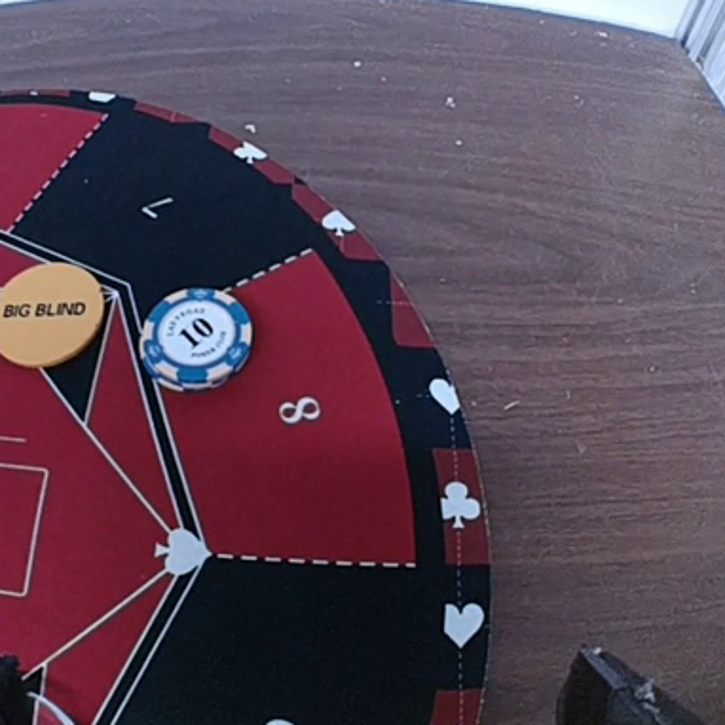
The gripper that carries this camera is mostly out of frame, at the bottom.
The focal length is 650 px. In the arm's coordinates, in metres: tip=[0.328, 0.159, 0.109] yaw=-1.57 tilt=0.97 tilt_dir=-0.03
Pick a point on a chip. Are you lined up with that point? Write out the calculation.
Chip: at (196, 340)
Going straight down, the gripper lands at: (293, 711)
Offset right in the image ≈ -0.033 m
Offset up in the image ≈ 0.125 m
Image right, in the arm's axes = (cos(yaw), sin(yaw)) = (cos(-1.57), sin(-1.57)) = (0.001, -1.000)
Image up, in the arm's axes = (-sin(yaw), cos(yaw)) = (1.000, 0.001)
Move = offset right × image right + offset up × image up = -0.033 × (0.001, -1.000) + 0.125 × (1.000, 0.001) = (0.125, 0.033) m
Goal = tip + move = (0.328, 0.159) + (0.125, 0.033) = (0.453, 0.192) m
Distance to move = √(0.125² + 0.033²) = 0.129 m
Lined up (within 0.02 m)? 0.129 ≥ 0.02, so no
